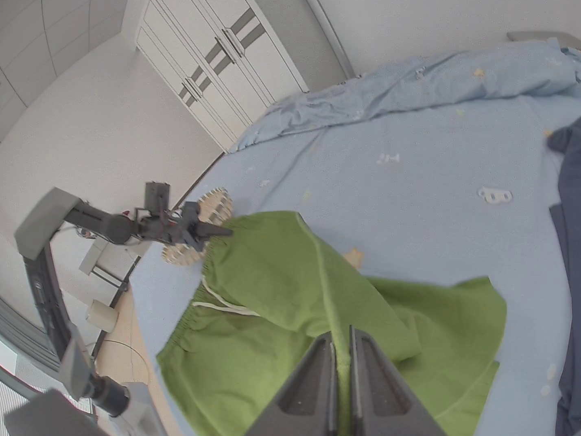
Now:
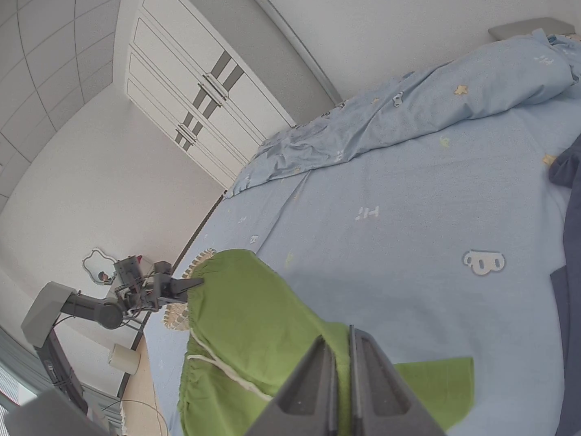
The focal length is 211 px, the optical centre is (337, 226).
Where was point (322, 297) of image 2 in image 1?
[343, 223]
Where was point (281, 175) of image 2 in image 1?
[294, 130]
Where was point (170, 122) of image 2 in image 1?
[177, 75]
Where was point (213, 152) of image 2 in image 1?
[217, 110]
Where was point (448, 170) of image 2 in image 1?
[463, 132]
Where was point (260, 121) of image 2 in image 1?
[272, 84]
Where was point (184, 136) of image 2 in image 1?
[189, 91]
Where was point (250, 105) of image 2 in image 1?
[264, 66]
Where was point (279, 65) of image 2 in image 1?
[300, 31]
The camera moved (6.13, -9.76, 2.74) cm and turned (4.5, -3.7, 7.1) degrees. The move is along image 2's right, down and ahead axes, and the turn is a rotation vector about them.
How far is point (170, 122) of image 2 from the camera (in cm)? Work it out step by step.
In image 1: (177, 75)
Lens distortion: too large to triangulate
Estimated depth ≈ 159.3 cm
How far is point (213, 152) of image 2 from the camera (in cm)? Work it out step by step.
In image 1: (217, 110)
Lens distortion: too large to triangulate
Estimated depth ≈ 177.6 cm
